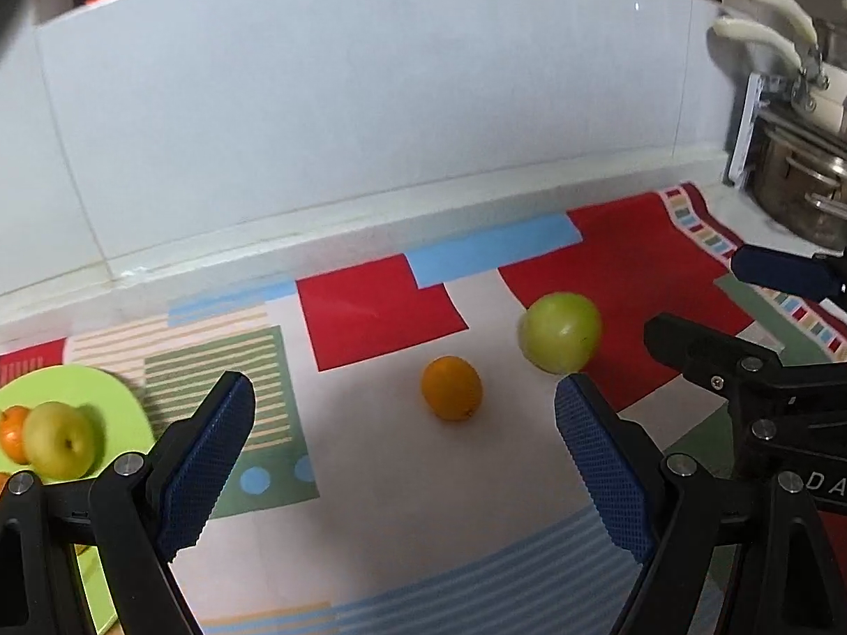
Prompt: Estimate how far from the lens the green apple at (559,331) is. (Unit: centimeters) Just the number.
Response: 23.2

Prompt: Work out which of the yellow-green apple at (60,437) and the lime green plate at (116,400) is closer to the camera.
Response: yellow-green apple

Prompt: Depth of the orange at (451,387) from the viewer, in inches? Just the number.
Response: 8.7

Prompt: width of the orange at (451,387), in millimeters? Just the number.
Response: 33

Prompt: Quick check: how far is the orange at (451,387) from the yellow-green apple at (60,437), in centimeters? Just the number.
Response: 22.6

